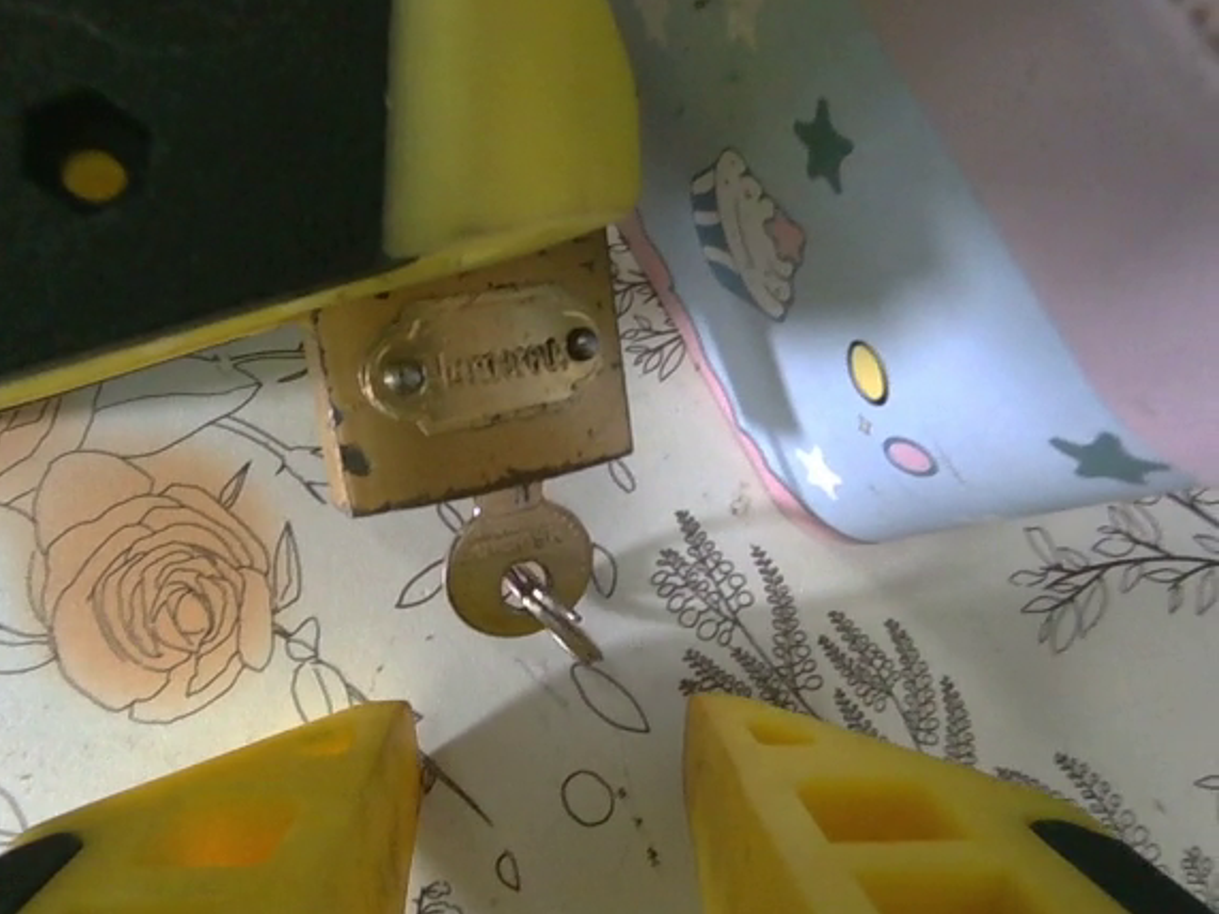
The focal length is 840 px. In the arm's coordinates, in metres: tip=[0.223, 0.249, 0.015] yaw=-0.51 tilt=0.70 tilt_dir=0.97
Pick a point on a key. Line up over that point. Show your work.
Key: pixel (517, 569)
Going straight down, the gripper lands at: (550, 736)
Offset right in the picture ≈ -0.004 m
Offset up in the picture ≈ 0.019 m
Picture right, in the arm's axes = (cos(yaw), sin(yaw)) = (cos(-0.51), sin(-0.51)) = (0.873, -0.488)
Picture up, in the arm's axes = (-sin(yaw), cos(yaw)) = (0.488, 0.873)
Move = offset right × picture right + offset up × picture up = -0.004 × (0.873, -0.488) + 0.019 × (0.488, 0.873) = (0.006, 0.019) m
Target = tip + move = (0.223, 0.249) + (0.006, 0.019) = (0.229, 0.268) m
Length of the move = √(0.006² + 0.019²) = 0.01992 m
Already lined up (within 0.02 m)? 0.01992 < 0.02, so yes
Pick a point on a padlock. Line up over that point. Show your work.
Padlock: pixel (472, 398)
Going straight down, the gripper lands at: (550, 736)
Offset right in the picture ≈ -0.008 m
Offset up in the picture ≈ 0.031 m
Picture right, in the arm's axes = (cos(yaw), sin(yaw)) = (cos(-0.51), sin(-0.51)) = (0.873, -0.488)
Picture up, in the arm's axes = (-sin(yaw), cos(yaw)) = (0.488, 0.873)
Move = offset right × picture right + offset up × picture up = -0.008 × (0.873, -0.488) + 0.031 × (0.488, 0.873) = (0.008, 0.031) m
Target = tip + move = (0.223, 0.249) + (0.008, 0.031) = (0.231, 0.280) m
Length of the move = √(0.008² + 0.031²) = 0.032 m
Already lined up (within 0.02 m)? 0.032 ≥ 0.02, so no
